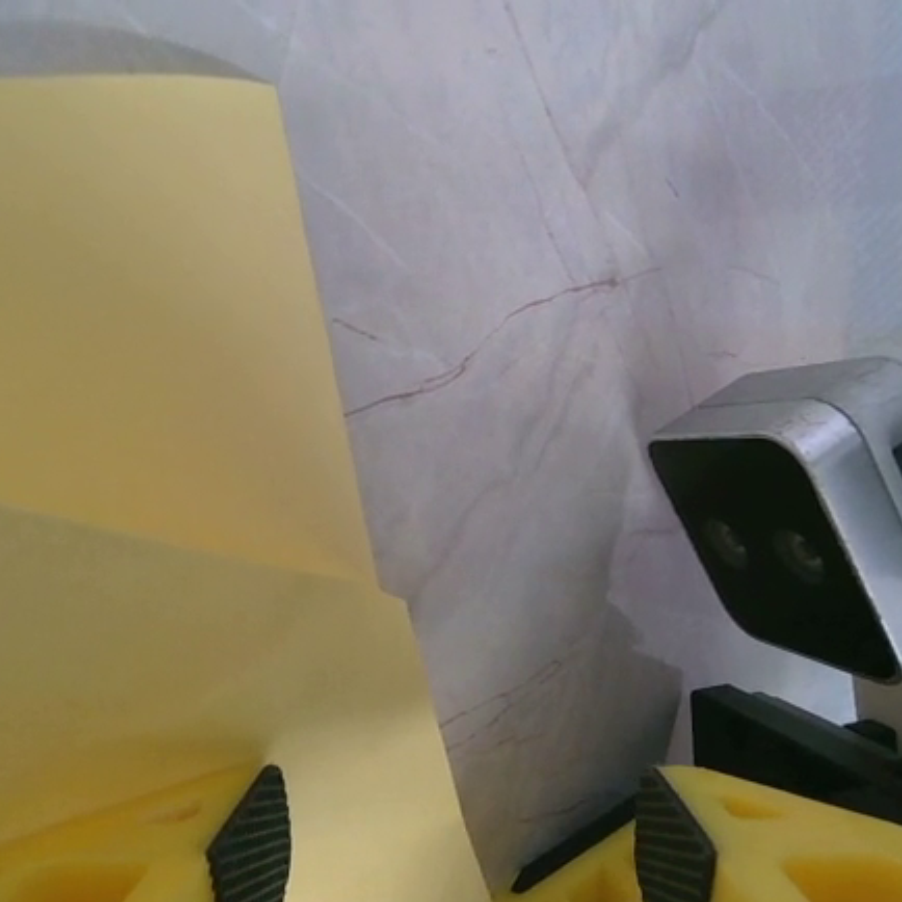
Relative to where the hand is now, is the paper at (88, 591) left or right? For the paper at (88, 591), it's left.
